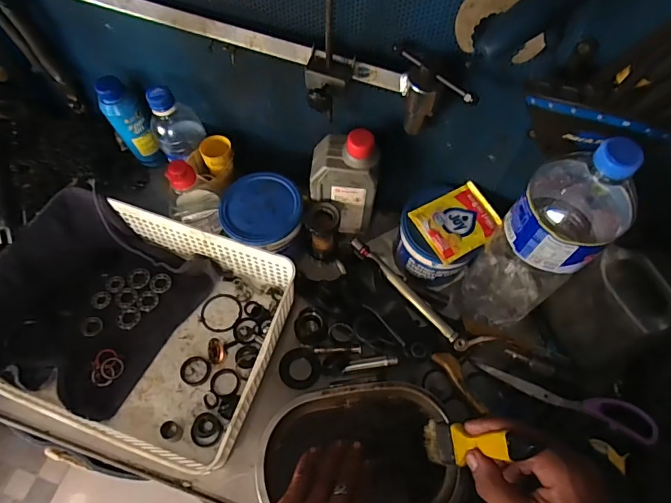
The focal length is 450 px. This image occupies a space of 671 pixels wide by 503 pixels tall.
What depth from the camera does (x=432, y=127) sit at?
0.507m

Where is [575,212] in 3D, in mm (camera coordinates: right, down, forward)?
(243, -40, 454)

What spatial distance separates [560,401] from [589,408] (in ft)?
0.094

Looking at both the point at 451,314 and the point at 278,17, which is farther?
the point at 451,314

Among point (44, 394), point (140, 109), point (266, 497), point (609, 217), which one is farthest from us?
point (140, 109)

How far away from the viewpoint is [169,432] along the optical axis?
49.6cm

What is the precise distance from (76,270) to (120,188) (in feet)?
0.448

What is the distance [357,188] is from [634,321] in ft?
1.029

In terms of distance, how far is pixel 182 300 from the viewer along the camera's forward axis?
58.2 cm

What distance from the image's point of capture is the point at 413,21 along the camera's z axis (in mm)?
416

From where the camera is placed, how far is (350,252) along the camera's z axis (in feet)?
1.987

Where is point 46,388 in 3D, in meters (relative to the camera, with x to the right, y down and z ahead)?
(-0.334, 0.159, 0.521)

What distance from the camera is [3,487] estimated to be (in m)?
1.217

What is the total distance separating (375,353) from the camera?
56.4cm

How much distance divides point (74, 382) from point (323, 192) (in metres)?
0.367

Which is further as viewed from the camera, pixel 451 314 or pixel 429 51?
pixel 451 314

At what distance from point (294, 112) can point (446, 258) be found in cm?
26.1

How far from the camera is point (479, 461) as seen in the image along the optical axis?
14.83 inches

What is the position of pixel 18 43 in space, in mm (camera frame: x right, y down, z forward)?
(-399, -262, 566)

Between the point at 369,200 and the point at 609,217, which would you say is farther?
the point at 369,200

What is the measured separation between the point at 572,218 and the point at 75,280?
60.1cm

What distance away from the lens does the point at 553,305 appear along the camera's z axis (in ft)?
1.847

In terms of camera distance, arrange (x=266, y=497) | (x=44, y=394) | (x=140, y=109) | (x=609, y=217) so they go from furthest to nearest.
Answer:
(x=140, y=109), (x=44, y=394), (x=266, y=497), (x=609, y=217)
